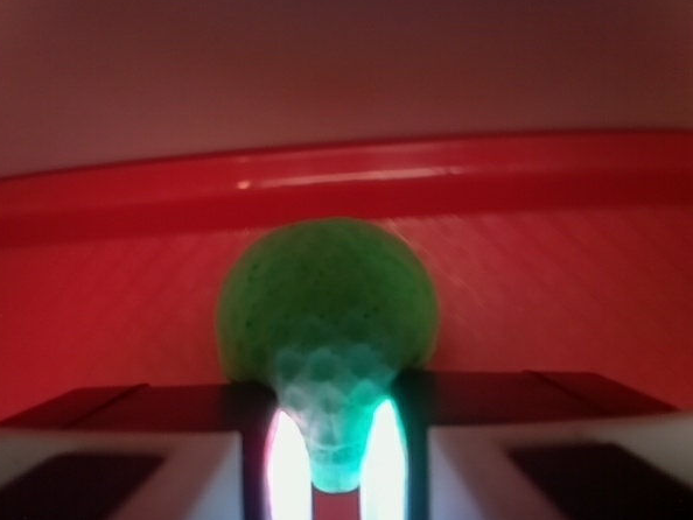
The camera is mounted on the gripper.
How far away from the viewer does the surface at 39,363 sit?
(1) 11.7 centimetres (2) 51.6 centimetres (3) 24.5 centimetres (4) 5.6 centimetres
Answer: (1) 11.7 centimetres
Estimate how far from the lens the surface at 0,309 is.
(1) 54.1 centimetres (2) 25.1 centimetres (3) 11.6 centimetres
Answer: (3) 11.6 centimetres
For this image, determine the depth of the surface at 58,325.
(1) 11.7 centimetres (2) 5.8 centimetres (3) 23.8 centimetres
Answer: (1) 11.7 centimetres
